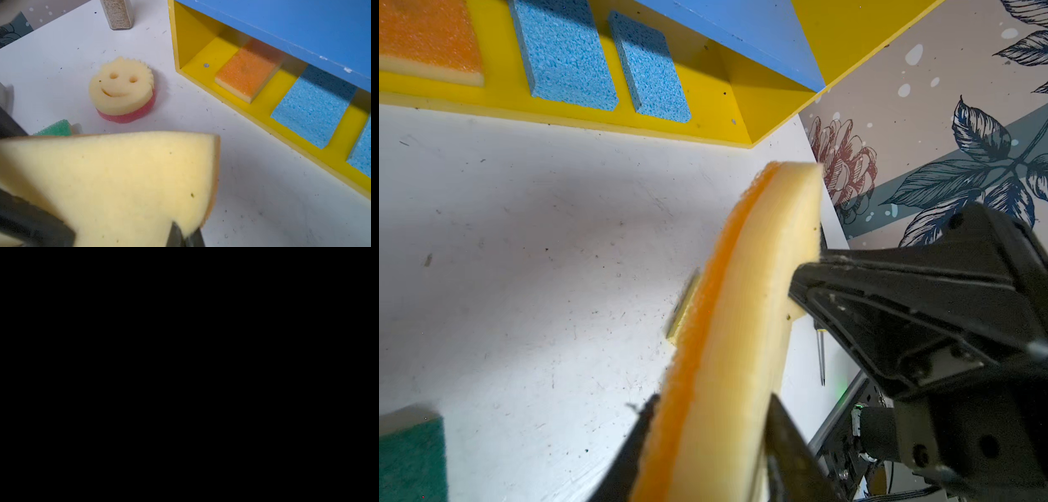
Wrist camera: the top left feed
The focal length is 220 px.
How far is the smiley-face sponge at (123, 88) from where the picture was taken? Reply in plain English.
The smiley-face sponge at (123, 88) lies at roughly 331 mm from the camera.
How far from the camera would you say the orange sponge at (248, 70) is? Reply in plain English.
In this image, the depth of the orange sponge at (248, 70) is roughly 344 mm.
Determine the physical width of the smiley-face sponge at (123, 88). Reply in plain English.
The width of the smiley-face sponge at (123, 88) is 100 mm.
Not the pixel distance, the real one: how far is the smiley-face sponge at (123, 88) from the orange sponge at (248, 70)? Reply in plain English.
The smiley-face sponge at (123, 88) and the orange sponge at (248, 70) sit about 198 mm from each other.
